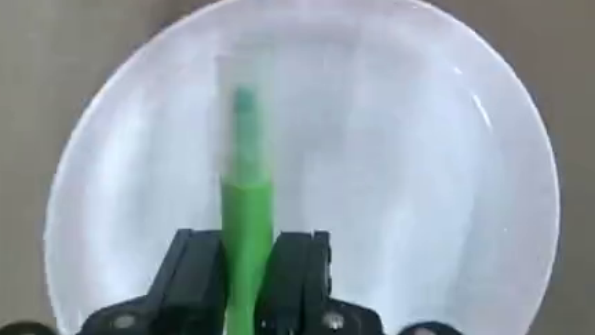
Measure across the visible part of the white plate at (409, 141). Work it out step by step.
Real size ≈ 17.5 cm
Edges: (66, 151), (555, 179)
Size in pixels = √((555 − 66)² + (179 − 151)²) = 490 px
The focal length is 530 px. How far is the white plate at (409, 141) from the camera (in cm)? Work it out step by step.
Distance = focal length × real size ÷ size in pixels = 530 × 17.5 ÷ 490 = 18.9 cm
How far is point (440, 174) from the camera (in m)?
0.20
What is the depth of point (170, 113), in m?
0.18
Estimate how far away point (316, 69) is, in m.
0.19
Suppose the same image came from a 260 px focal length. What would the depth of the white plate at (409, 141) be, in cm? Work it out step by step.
Distance = focal length × real size ÷ size in pixels = 260 × 17.5 ÷ 490 = 9.3 cm
